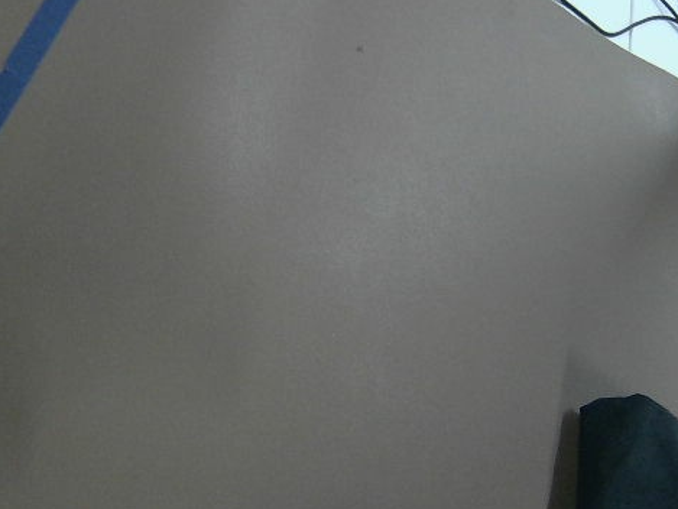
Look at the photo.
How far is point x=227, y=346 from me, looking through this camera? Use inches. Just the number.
9.7
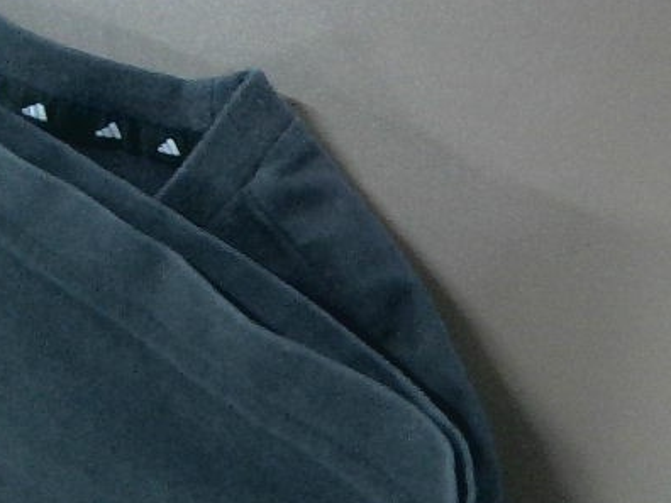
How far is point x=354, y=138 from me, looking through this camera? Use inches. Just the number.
8.0
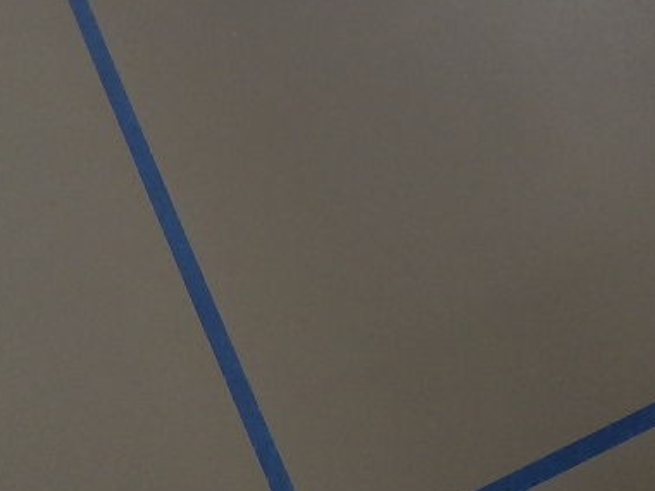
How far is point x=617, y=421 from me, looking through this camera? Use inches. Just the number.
14.8
